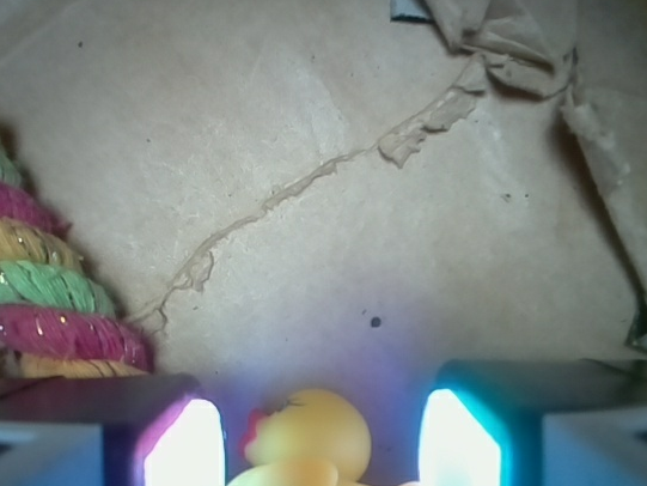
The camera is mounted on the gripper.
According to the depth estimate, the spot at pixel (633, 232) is 2.9 in from the camera.
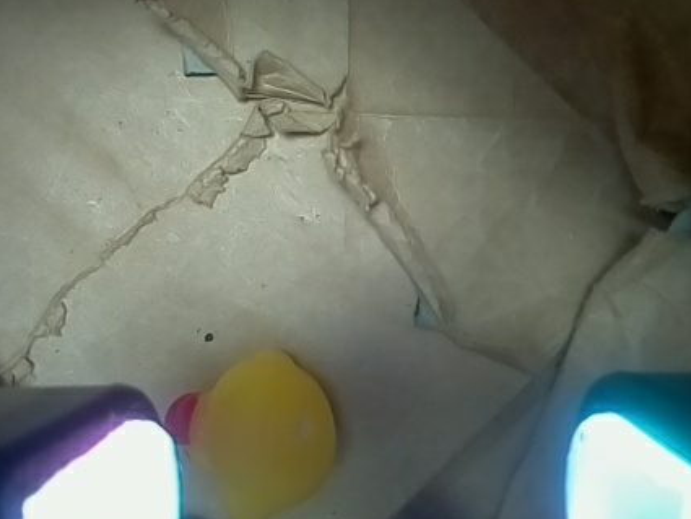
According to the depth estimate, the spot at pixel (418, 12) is 4.8 in from the camera.
